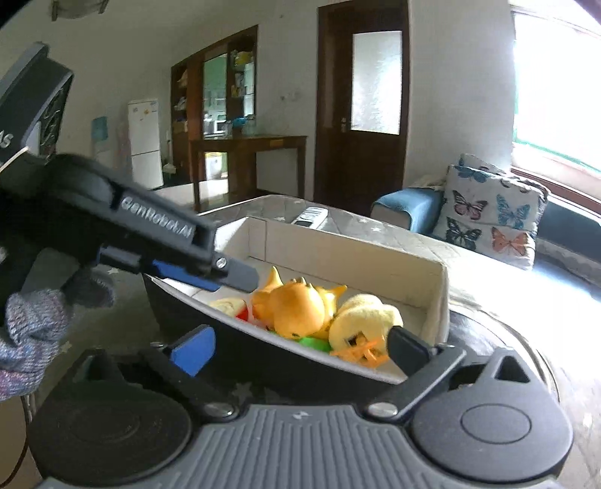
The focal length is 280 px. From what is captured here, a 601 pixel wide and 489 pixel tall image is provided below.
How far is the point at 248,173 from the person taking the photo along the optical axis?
2869mm

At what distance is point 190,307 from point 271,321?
0.224 feet

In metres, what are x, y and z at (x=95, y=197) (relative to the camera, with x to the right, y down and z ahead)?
(-0.072, -0.023, 0.075)

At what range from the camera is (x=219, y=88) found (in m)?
3.50

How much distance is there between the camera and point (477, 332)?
283mm

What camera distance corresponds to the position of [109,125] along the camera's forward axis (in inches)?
123.77

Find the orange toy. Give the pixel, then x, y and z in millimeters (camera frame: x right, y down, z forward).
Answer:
(297,309), at (-4, 36, 214)

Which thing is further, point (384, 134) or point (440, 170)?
point (384, 134)

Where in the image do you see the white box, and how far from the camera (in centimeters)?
[357, 252], 33.5 centimeters

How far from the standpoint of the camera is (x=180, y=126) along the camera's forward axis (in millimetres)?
3878

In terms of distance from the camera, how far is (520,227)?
1155mm

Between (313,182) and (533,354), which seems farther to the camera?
(313,182)

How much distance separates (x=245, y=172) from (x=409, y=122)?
1772 millimetres

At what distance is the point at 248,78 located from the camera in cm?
277.1

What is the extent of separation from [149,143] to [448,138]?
3.87m

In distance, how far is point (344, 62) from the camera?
208.2 centimetres

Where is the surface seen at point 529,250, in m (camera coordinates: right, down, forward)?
(1.201, -0.067, 1.107)

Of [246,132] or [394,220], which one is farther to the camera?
[246,132]

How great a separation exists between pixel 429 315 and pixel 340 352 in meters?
0.14
